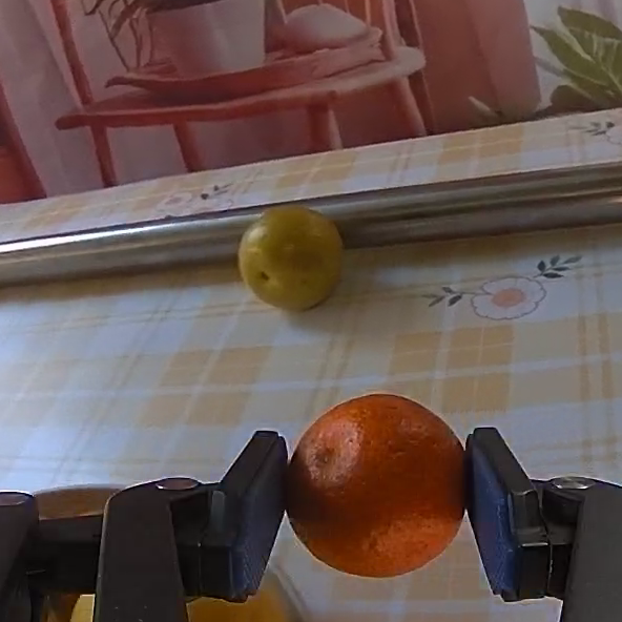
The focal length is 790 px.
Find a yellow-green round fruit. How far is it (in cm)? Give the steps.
Location: (292, 248)
Endpoints: (289, 205), (289, 310)
Size in the image = 310 - 205 = 105 px
Real size ≈ 4.7 cm
Distance from the camera = focal length · real size / size in the image = 790 · 4.7 / 105 = 35.4 cm
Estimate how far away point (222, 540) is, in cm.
9.4
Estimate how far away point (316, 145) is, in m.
0.86
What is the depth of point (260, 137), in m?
0.87
